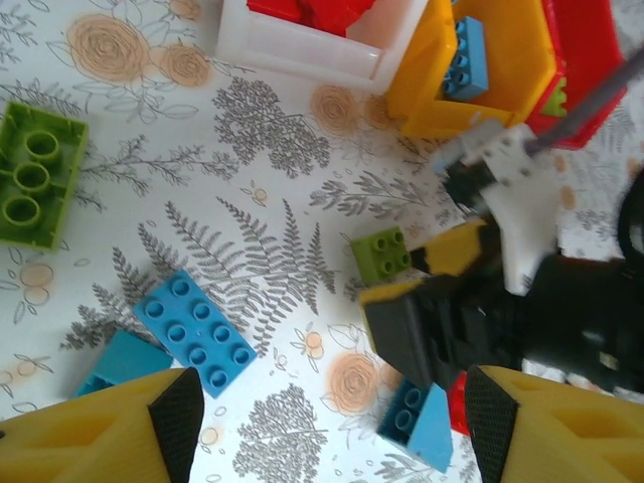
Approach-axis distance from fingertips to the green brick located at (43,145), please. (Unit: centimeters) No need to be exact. 12 cm
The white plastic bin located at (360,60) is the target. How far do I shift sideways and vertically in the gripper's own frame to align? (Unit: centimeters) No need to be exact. 2 cm to the right; 7 cm up
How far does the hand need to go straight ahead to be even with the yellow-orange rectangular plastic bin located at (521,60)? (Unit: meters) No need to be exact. 0.28 m
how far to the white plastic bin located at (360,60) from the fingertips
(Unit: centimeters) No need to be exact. 23 cm
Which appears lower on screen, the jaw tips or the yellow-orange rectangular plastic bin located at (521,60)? The jaw tips
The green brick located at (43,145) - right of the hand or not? No
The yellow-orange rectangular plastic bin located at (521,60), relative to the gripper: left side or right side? Right
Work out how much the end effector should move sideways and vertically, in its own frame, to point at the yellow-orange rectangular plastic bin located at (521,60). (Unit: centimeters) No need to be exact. 16 cm to the right; 7 cm up
